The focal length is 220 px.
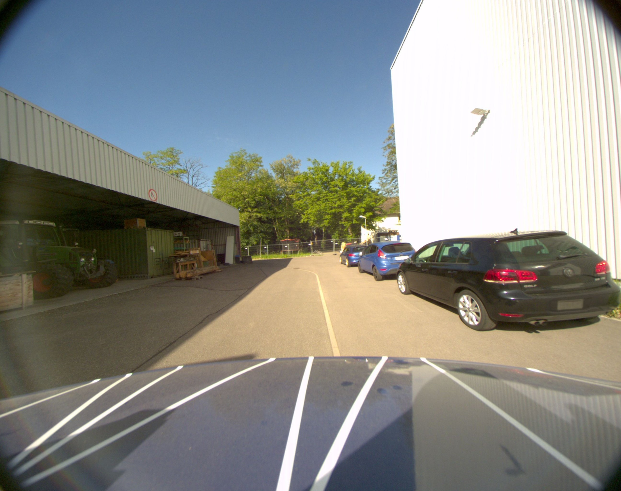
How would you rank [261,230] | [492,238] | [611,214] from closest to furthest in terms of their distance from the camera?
1. [611,214]
2. [492,238]
3. [261,230]

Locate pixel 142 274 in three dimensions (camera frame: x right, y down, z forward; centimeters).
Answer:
(-947, 151, 1219)

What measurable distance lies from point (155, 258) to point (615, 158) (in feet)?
59.5

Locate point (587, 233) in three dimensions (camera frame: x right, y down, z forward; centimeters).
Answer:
(692, -35, 548)

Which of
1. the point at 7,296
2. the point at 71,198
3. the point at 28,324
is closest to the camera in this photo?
the point at 28,324

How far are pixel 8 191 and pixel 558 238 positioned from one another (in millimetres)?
21957

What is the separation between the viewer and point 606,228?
5.13 m

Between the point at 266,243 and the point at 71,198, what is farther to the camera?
the point at 266,243

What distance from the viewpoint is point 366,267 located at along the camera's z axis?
933 cm

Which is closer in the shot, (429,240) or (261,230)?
(429,240)

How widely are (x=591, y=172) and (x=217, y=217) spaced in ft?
61.3

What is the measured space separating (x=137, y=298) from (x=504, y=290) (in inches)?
404

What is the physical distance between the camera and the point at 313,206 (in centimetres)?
3207

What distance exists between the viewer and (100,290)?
9439mm

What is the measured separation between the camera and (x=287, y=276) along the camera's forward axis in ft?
38.9

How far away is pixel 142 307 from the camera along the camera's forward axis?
21.5 ft

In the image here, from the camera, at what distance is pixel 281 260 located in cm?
2612

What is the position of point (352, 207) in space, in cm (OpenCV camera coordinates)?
(651, -645, 3480)

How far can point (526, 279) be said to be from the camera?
2.79 m

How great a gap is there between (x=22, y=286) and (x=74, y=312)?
1461mm

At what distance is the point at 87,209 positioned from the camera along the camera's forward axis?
49.0ft

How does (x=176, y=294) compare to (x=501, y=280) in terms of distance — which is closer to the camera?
(x=501, y=280)

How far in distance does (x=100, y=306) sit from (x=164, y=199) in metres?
6.11
